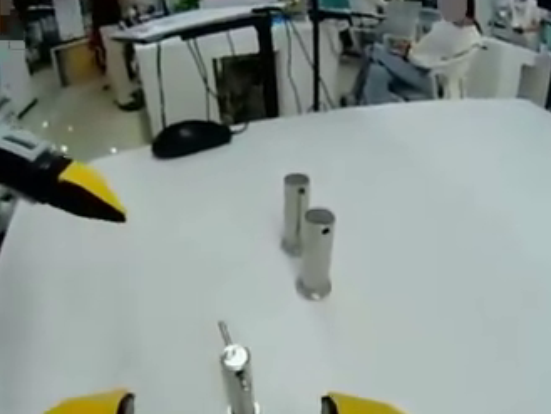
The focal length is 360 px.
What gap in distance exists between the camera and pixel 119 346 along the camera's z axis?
0.211 metres

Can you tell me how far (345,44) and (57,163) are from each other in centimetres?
295.8

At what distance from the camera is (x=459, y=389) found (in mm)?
181

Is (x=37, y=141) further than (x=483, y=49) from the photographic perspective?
No

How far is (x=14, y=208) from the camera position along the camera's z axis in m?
0.620

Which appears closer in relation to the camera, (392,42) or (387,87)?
(387,87)

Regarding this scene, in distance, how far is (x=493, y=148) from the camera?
1.607ft

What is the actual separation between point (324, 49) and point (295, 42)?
202mm

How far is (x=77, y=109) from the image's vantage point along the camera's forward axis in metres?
3.561

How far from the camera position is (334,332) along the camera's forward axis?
22.4 cm

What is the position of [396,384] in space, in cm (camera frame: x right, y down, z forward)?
(7.8, 10.4, 18.9)

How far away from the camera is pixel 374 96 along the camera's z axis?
1993mm

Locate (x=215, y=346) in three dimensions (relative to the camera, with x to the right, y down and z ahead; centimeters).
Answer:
(-3.7, 9.0, 21.5)

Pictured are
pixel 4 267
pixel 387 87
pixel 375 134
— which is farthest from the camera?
pixel 387 87

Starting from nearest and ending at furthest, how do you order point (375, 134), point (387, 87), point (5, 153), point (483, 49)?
point (5, 153) < point (375, 134) < point (387, 87) < point (483, 49)

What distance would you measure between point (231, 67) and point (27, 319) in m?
2.253

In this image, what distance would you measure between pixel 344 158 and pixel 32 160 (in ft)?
1.147

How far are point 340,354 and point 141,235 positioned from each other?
0.208 m

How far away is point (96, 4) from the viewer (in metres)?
2.737

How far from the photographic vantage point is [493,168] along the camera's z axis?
430mm

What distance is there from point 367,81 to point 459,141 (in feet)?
5.342

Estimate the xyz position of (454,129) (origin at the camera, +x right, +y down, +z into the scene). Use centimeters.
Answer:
(30.5, -13.3, 53.8)
